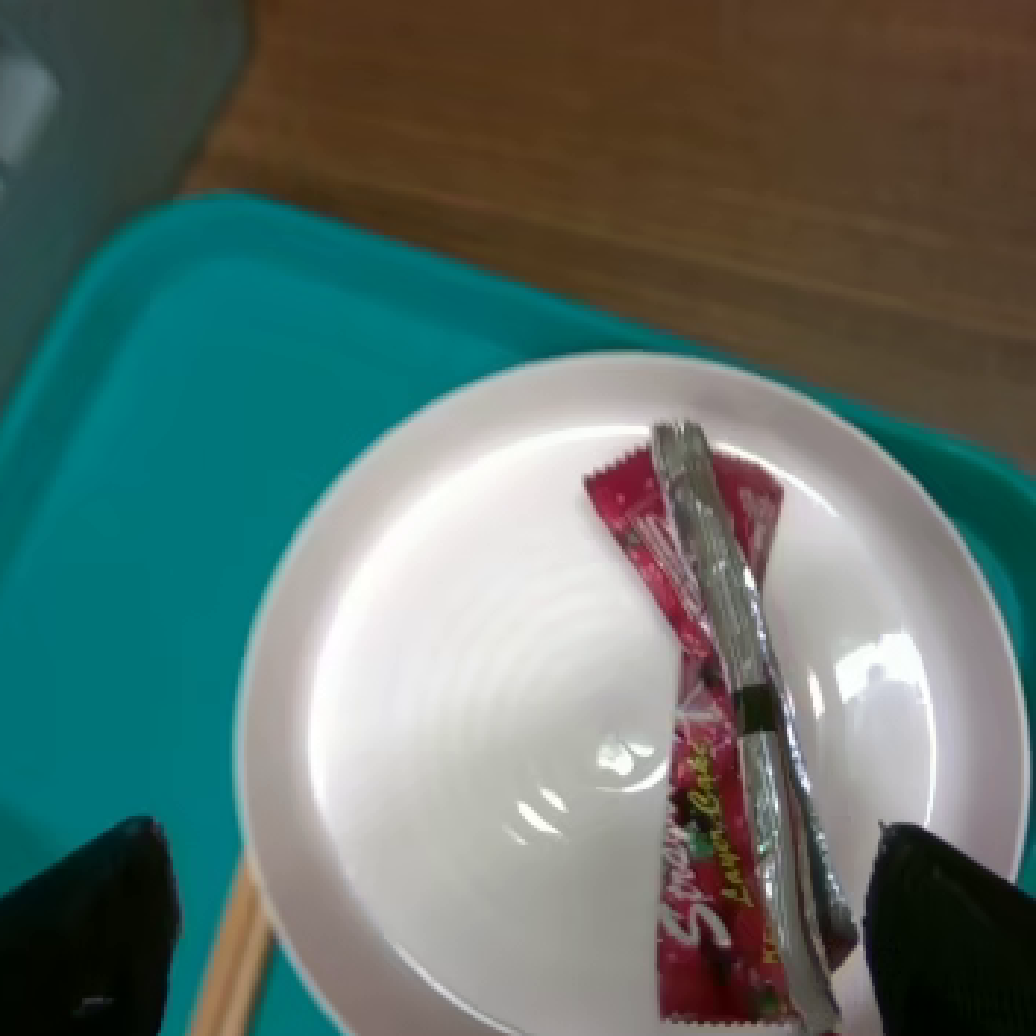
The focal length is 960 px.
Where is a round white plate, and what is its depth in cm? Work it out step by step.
Location: (465, 676)
Opposite edges: (239, 704), (1025, 704)
Span in pixels = 1025 - 239 = 786 px
Physical span ≈ 18.7 cm
Depth = focal length · physical span / span in pixels = 960 · 18.7 / 786 = 22.8 cm
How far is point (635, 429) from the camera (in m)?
0.252
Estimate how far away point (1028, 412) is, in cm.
24.9
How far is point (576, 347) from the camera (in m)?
0.266
